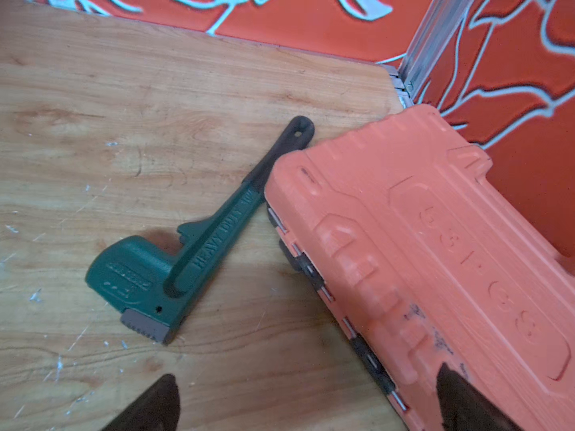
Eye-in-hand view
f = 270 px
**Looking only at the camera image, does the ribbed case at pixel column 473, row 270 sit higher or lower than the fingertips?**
The ribbed case at pixel column 473, row 270 is higher in the camera image.

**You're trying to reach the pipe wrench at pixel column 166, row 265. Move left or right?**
Left, no doubt.

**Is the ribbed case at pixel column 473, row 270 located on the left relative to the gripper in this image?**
No.

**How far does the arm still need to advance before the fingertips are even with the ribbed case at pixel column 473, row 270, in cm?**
8.7 centimeters from the fingertips.

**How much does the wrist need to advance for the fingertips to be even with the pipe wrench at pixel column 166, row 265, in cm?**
Looks like 7.6 centimeters.

